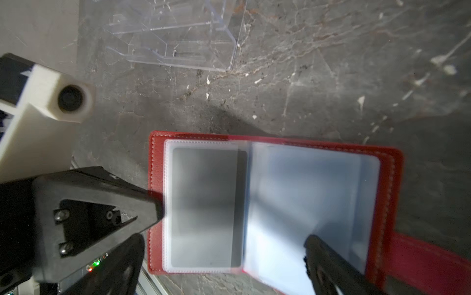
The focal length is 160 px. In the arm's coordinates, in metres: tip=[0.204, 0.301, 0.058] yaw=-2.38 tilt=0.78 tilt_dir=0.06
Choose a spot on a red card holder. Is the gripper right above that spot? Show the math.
Red card holder: at (388, 155)
Spot straight below the gripper: (252, 220)
Gap right in the picture: about 0.075 m
Gap up in the picture: about 0.046 m
Picture right, in the arm's axes = (cos(yaw), sin(yaw)) = (cos(-2.38), sin(-2.38)) = (-0.724, -0.690)
Picture up, in the arm's axes = (-sin(yaw), cos(yaw)) = (0.690, -0.724)
Move = gap right * picture right + gap up * picture up = 0.075 * (-0.724, -0.690) + 0.046 * (0.690, -0.724) = (-0.023, -0.085) m
Target = tip + move = (0.204, 0.301) + (-0.023, -0.085) = (0.181, 0.216) m
Length of the move = sqrt((-0.023)^2 + (-0.085)^2) = 0.088 m
Lined up (within 0.02 m)? 0.088 >= 0.02, so no
